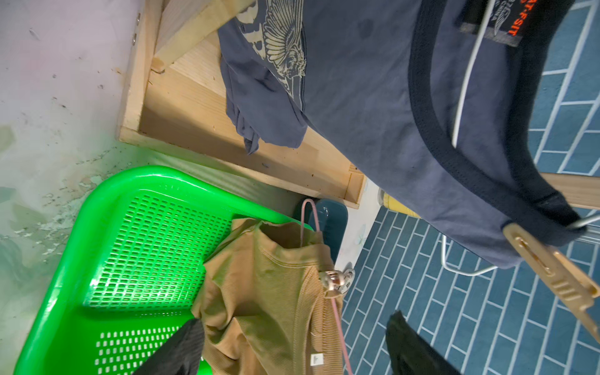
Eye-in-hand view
The distance separating the green basket at (155, 217) from the fingertips is 30.1 cm.
To be level with the tan cloth at (263, 309), the gripper must still advance 15.4 cm.
To center on the tan cloth at (263, 309), the arm must translate left.
